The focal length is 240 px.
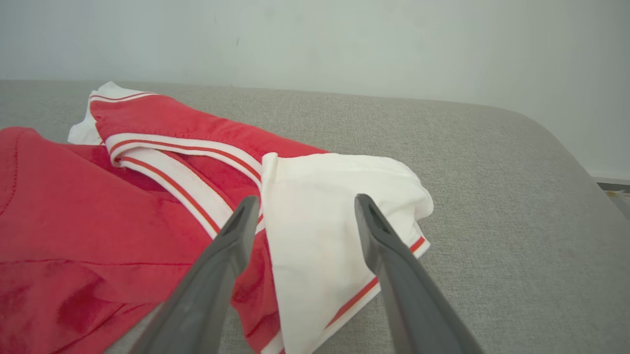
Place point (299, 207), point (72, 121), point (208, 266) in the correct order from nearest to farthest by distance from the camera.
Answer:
point (208, 266)
point (299, 207)
point (72, 121)

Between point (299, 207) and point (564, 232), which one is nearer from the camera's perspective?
point (299, 207)

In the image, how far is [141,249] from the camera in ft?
0.455

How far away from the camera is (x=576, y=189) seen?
0.259 m

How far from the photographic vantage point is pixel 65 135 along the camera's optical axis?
0.239m

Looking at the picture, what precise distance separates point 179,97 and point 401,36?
38.6cm

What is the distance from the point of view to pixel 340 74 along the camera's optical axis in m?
0.488

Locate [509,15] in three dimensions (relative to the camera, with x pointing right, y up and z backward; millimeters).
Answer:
(329, 307, -396)

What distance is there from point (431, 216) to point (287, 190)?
13.1 centimetres

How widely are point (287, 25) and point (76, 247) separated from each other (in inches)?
17.87

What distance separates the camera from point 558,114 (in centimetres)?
52.4

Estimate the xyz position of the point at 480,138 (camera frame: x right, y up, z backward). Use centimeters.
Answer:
(20.2, 7.1, -29.7)

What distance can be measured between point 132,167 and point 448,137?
31.8 cm

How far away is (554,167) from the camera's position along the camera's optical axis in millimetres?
279

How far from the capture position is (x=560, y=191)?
0.821ft

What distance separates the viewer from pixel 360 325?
157 mm

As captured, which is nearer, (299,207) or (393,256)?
(393,256)

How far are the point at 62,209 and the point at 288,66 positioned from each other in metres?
0.447

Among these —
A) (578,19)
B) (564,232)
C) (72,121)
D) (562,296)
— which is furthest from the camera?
(578,19)

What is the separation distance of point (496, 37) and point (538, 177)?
318 millimetres

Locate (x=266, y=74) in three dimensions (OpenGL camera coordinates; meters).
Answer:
(-0.103, 0.248, -0.495)

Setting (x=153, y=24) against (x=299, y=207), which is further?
(x=153, y=24)

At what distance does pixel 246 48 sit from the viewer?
0.459 m
